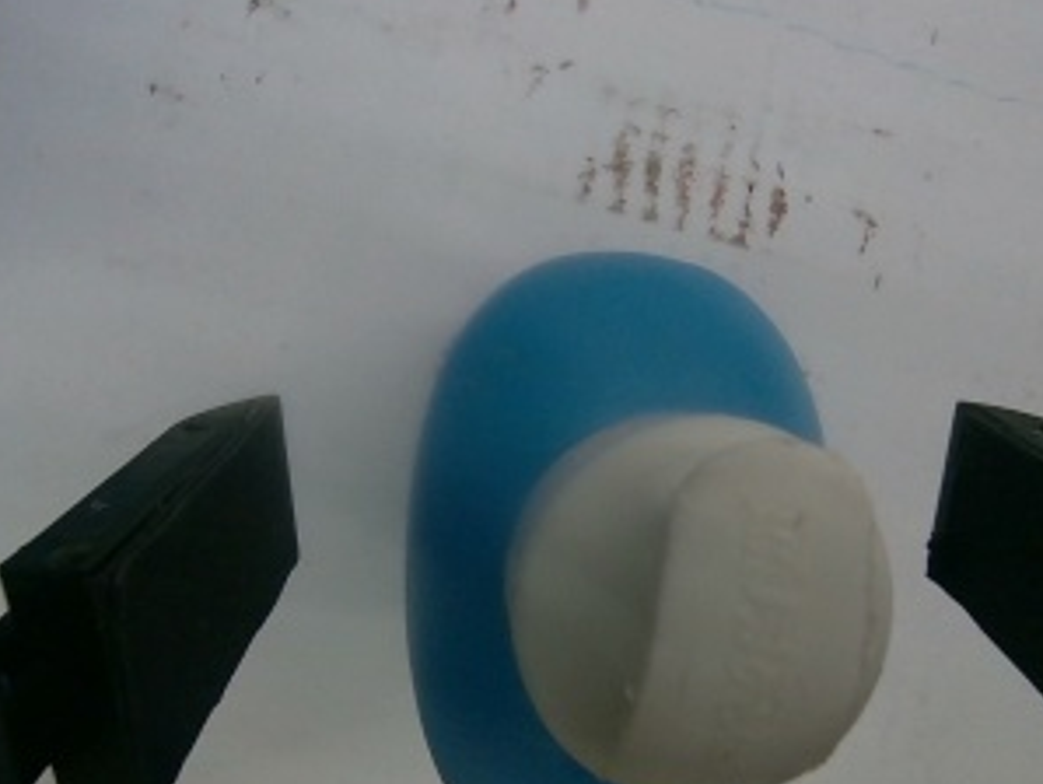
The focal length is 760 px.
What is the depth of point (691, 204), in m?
0.255
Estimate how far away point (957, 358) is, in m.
0.268
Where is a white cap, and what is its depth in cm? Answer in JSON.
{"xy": [701, 579], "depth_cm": 5.3}
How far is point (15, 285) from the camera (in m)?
0.228
